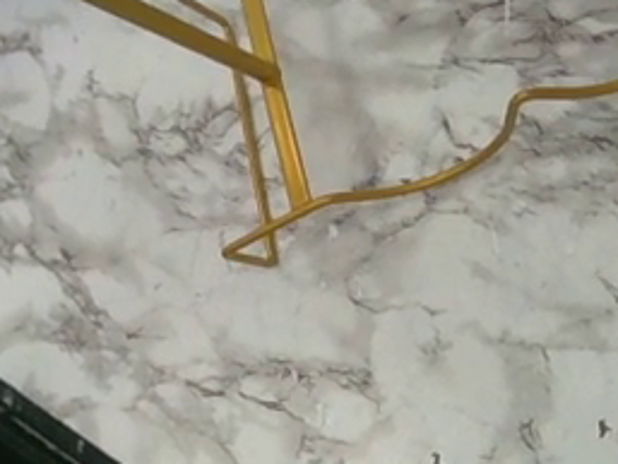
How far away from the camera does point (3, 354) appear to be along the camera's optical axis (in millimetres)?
649

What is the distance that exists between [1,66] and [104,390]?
276 millimetres

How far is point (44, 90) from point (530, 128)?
370 mm

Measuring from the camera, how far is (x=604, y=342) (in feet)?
1.319

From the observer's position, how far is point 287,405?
49.3 cm

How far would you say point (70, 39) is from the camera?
0.661 m

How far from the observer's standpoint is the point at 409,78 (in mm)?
487

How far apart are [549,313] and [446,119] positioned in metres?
0.110

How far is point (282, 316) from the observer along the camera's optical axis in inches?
19.94

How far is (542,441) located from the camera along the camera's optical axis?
408mm

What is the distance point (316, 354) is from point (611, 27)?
20.4 cm

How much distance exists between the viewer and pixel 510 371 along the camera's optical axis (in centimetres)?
42.4

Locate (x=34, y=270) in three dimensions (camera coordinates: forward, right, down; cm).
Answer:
(64.3, -19.0, 2.6)

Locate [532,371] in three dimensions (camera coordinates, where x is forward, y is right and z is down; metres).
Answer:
(0.418, 0.098, 0.062)

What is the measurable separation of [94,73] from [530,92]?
1.054 feet

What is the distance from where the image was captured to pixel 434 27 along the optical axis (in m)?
0.485

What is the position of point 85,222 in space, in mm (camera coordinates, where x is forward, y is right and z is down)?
(619, -147, -6)
